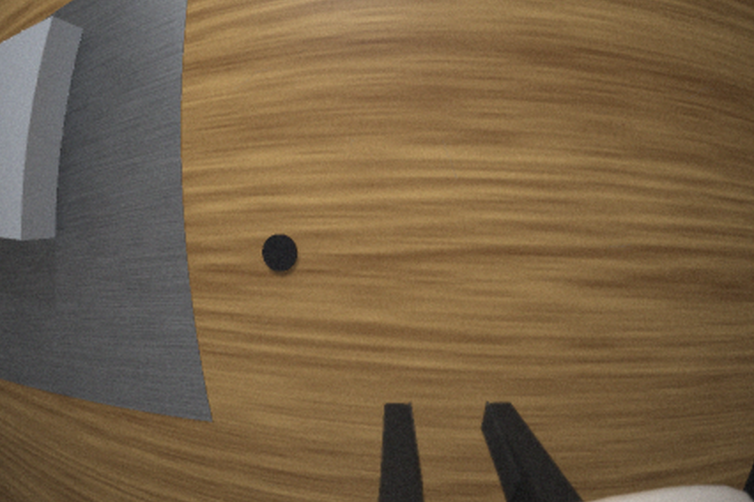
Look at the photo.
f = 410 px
**how far is the coin off the gripper centerline, left or right?
A: 3 in right
B: 3 in left**
B

**distance left right from fingers to the box at (15, 135)?
A: 11 in right
B: 11 in left**
B

**What's the hand-relative offset to the point at (229, 174)?
A: 4 in right; 2 in down; 6 in forward
B: 4 in right; 2 in up; 6 in forward
C: 4 in left; 2 in down; 6 in forward
D: 4 in left; 2 in up; 6 in forward**
D

**What lateral and vertical jog brings the TCP onto the line toward the point at (556, 266)?
A: 3 in left; 1 in up
B: 3 in right; 1 in up**
B

